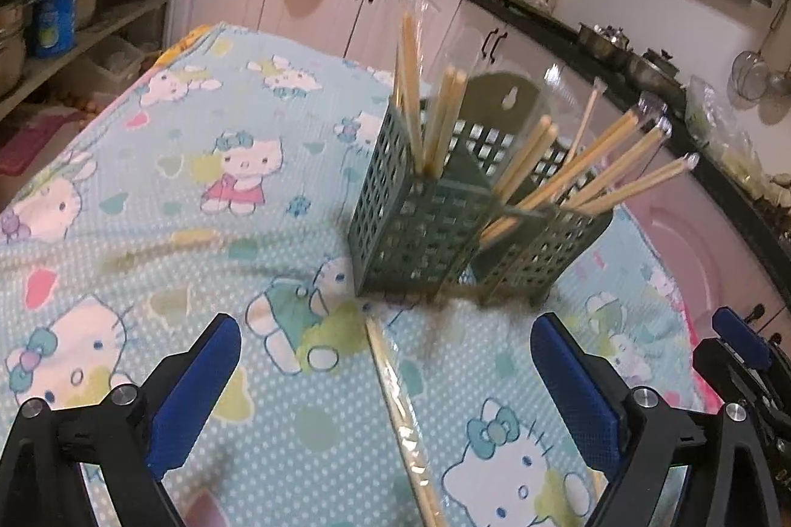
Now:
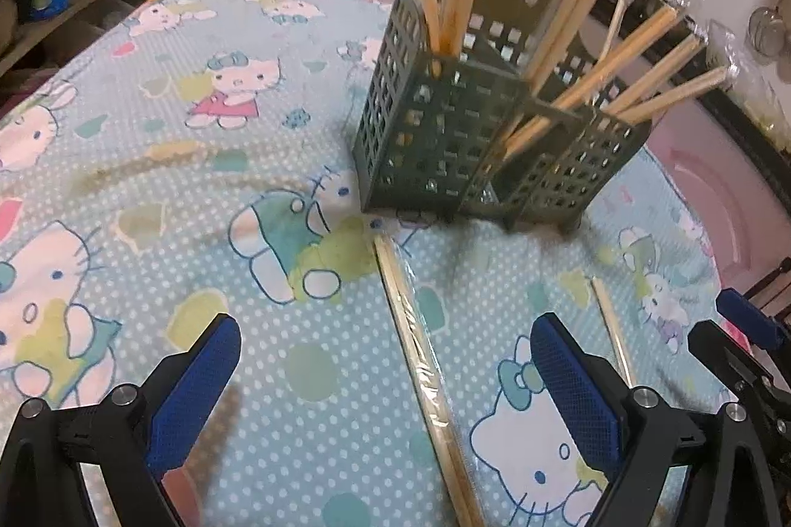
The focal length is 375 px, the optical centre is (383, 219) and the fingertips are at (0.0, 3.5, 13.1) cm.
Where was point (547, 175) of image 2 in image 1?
[515, 262]
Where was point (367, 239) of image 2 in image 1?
[360, 320]
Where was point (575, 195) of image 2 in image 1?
[543, 273]
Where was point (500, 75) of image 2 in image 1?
[473, 191]
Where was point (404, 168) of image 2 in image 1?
[392, 261]
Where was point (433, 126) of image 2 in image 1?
[416, 230]
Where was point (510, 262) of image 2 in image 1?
[481, 337]
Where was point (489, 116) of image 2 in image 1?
[463, 222]
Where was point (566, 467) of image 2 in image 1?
[525, 504]
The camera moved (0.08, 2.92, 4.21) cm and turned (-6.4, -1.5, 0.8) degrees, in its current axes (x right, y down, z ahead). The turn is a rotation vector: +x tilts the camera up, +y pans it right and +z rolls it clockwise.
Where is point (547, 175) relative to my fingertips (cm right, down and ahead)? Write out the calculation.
Same point in image 1: (515, 262)
Lens distortion: too large to triangulate
Depth by eye ≈ 22.7 cm
Right of the camera ≈ 10.7 cm
Down from the camera ≈ -2.9 cm
Offset = (right, down, depth) - fingertips = (10.7, -2.9, 22.7) - (0.0, 3.5, 13.1) = (10.7, -6.4, 9.6) cm
Would closing now pinch that exact spot? no
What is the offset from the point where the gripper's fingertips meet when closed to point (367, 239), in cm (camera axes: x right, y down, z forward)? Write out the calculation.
Same point in image 1: (360, 320)
Lens distortion: too large to triangulate
Depth by eye ≈ 20.9 cm
Right of the camera = (x - centre x) * depth / focal length = (367 - 383) * 20.9 / 375 = -0.9 cm
Down from the camera = (y - centre y) * depth / focal length = (239 - 219) * 20.9 / 375 = 1.1 cm
Offset = (right, down, depth) - fingertips = (-0.9, 1.1, 20.9) - (0.0, 3.5, 13.1) = (-0.9, -2.4, 7.8) cm
Would closing now pinch that exact spot? no
